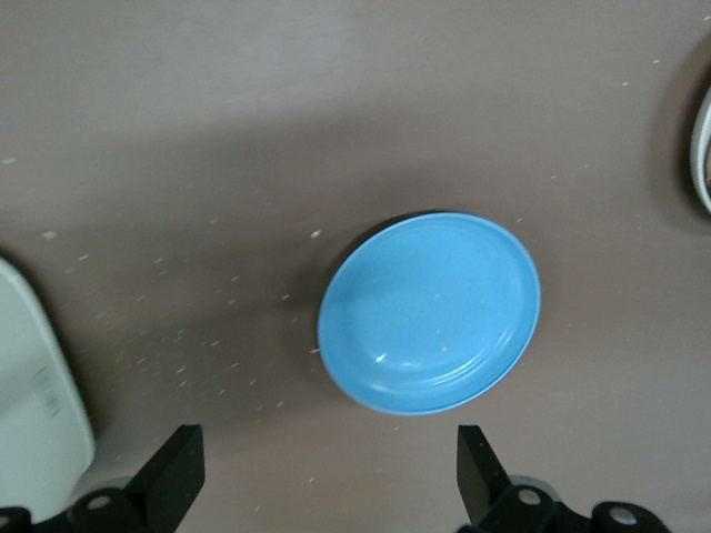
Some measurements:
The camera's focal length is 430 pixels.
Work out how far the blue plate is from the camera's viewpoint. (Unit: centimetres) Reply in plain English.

The depth of the blue plate is 40 cm.

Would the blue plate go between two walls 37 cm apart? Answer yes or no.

Yes

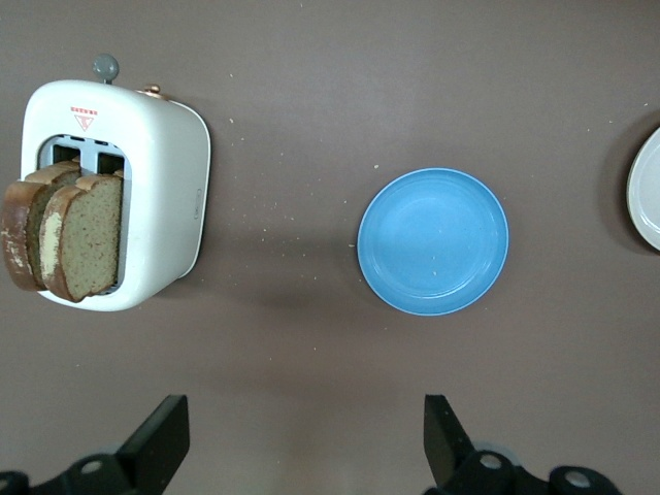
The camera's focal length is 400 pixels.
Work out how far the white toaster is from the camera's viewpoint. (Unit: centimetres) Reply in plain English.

The depth of the white toaster is 36 cm.

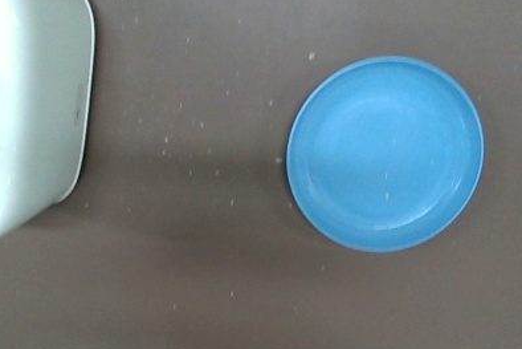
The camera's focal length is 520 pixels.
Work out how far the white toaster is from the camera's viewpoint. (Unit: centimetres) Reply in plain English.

The depth of the white toaster is 36 cm.

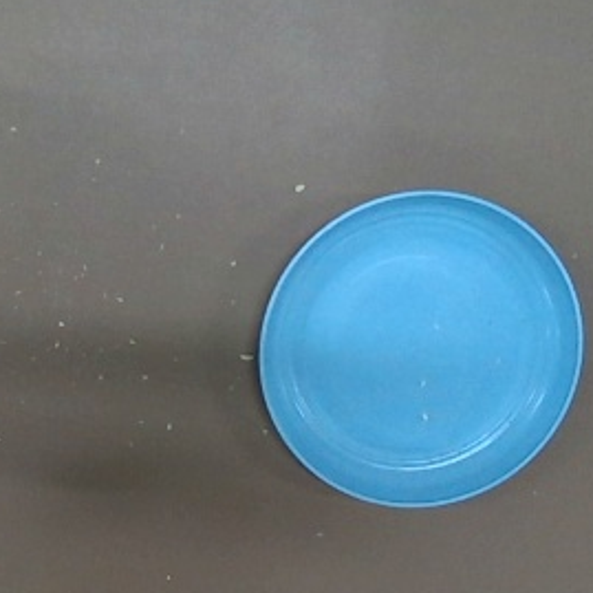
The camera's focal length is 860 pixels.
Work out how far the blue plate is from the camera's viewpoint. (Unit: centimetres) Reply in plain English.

The depth of the blue plate is 54 cm.

